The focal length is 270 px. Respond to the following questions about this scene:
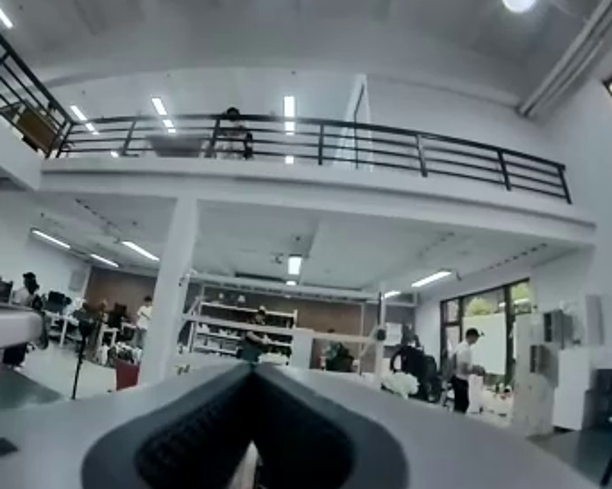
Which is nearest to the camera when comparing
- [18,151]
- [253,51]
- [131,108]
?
[18,151]

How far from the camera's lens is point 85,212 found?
12.645 feet

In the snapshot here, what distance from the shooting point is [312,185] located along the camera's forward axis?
2872mm

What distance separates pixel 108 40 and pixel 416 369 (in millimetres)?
6980

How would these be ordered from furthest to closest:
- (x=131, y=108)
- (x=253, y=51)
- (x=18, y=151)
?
(x=131, y=108)
(x=253, y=51)
(x=18, y=151)

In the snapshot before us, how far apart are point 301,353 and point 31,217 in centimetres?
743.0

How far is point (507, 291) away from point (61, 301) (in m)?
10.226

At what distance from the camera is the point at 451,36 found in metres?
3.994

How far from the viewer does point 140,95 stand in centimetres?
561.6

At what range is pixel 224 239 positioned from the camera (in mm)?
4774

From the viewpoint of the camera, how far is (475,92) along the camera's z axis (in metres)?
3.972

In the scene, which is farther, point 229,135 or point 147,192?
point 229,135

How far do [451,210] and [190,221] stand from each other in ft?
9.472

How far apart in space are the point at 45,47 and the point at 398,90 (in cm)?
785.7

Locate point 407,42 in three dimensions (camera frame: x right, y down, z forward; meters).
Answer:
(1.892, -3.476, 4.014)

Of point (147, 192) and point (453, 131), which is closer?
point (147, 192)

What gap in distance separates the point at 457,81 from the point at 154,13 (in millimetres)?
5708

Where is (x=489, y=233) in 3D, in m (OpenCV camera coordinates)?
(2.216, -0.111, 3.044)

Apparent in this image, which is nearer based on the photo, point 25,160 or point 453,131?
point 25,160

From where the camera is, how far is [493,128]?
12.732 ft

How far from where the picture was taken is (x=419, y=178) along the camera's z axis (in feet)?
9.628

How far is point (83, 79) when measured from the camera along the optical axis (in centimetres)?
360.4

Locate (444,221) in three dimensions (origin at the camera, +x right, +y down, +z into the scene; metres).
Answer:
(1.541, -0.245, 2.909)
